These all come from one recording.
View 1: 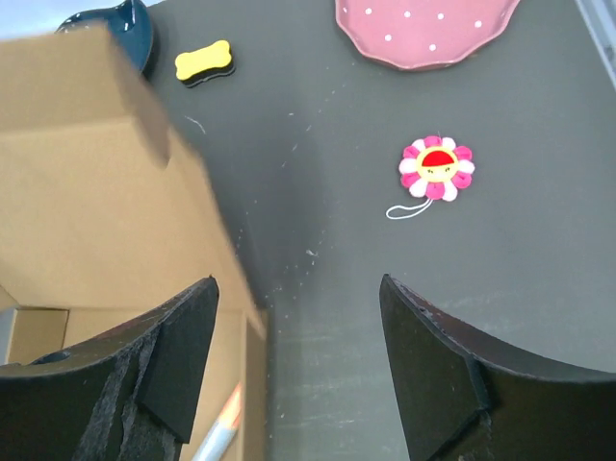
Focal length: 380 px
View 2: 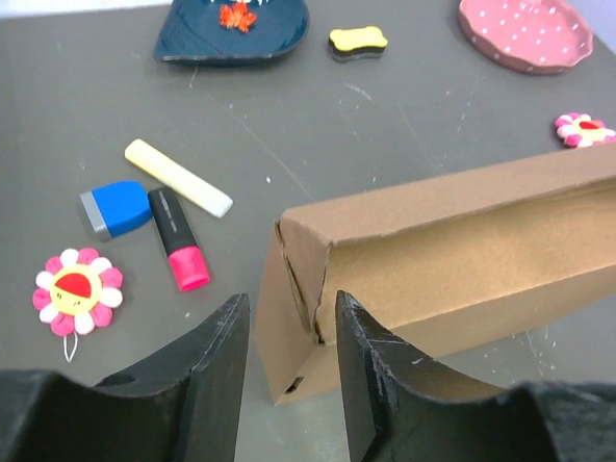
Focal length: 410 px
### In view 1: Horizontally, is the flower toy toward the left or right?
right

